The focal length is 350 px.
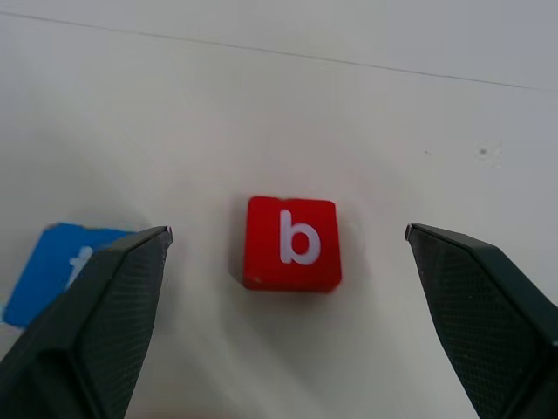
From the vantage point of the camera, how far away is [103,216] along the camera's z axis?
12.2 cm

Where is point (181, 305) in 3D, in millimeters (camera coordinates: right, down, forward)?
(-30, 31, 111)

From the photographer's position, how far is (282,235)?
114mm

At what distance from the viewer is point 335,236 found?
115 millimetres

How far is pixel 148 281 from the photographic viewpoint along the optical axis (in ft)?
0.275

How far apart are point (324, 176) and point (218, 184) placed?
4.3 cm

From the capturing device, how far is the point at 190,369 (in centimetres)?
10.3

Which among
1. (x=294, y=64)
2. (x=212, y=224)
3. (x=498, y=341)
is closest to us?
(x=498, y=341)

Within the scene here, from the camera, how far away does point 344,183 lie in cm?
13.9

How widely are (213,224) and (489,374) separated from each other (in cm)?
9.1

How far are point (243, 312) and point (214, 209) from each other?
0.126 feet

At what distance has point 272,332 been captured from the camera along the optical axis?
0.111 metres

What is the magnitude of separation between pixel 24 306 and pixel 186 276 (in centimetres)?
4.6

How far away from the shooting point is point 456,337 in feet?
0.251

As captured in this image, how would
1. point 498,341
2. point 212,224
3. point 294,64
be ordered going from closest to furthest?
point 498,341 → point 212,224 → point 294,64

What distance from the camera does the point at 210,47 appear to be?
0.586ft

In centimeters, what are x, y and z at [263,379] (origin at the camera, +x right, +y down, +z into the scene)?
(-0.3, 5.2, 10.5)

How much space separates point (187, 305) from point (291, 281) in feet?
0.115

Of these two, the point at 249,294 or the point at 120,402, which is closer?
the point at 120,402

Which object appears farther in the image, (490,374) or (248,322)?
(248,322)

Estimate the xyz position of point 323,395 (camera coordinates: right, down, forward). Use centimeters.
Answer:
(1.5, 5.7, 10.4)

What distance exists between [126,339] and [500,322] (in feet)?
0.239

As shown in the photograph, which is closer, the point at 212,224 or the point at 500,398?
the point at 500,398
